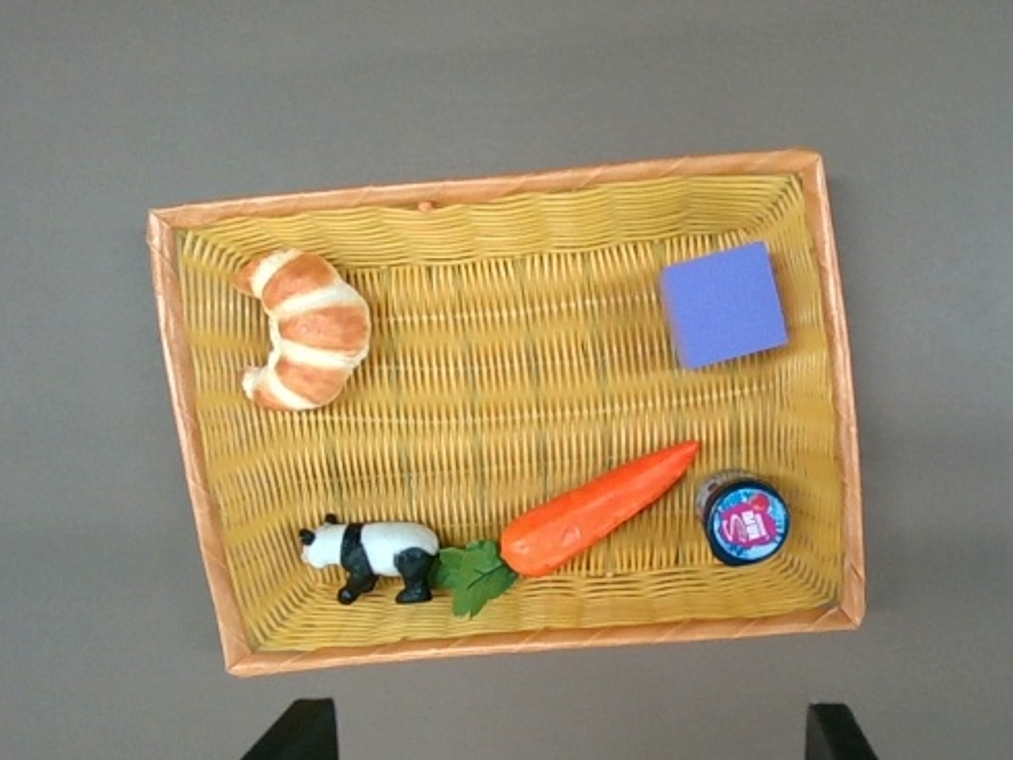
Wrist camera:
Prompt: need width of the basket seen at (x=520, y=372)
A) 19.1 cm B) 27.9 cm
Response: B

Prompt: From the image, estimate how long the basket seen at (x=520, y=372) really is.
A) 22.0 cm B) 39.7 cm C) 12.2 cm
Response: B

Prompt: The basket seen at (x=520, y=372) from the croissant seen at (x=318, y=314), distance?
A) 22.0 cm B) 12.9 cm
Response: B

Prompt: At what distance from the camera does the basket seen at (x=520, y=372) appear?
A) 52.7 cm B) 29.1 cm
Response: A

Prompt: The croissant seen at (x=318, y=314) — depth?
A) 47.7 cm B) 74.4 cm
Response: A

